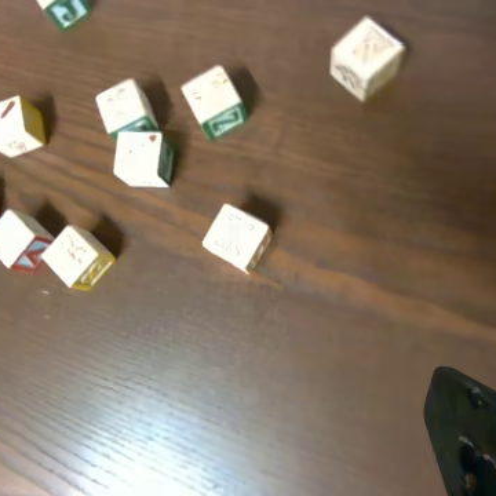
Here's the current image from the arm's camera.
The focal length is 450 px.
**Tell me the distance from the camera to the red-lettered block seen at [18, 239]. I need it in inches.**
11.8

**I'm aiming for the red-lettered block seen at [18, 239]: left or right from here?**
left

